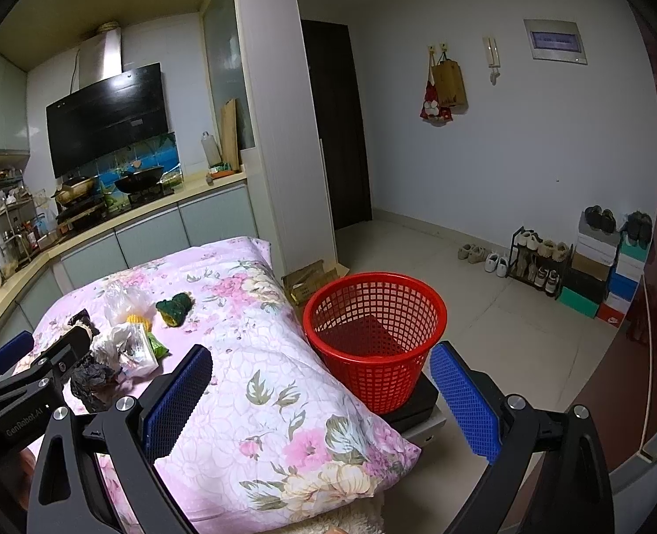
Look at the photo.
<question>Compute the depth of the surface at (512,346) in camera coordinates.
A. 664 mm
B. 1006 mm</question>
<answer>B.</answer>
<question>What's the range from the camera to the surface at (168,448)?
A. 96 mm
B. 60 mm</question>
<answer>B.</answer>
<question>Guess how far the surface at (410,425) is from the lens.
A. 1482 mm
B. 450 mm
C. 996 mm
D. 670 mm</question>
<answer>B.</answer>
<question>How much distance separates the camera from the surface at (385,205)?
A. 2544 mm
B. 3620 mm
C. 1788 mm
D. 5151 mm</question>
<answer>A.</answer>
<question>Which object, the surface at (119,347) or the surface at (373,104), has more distance to the camera?
A. the surface at (373,104)
B. the surface at (119,347)</question>
<answer>A.</answer>
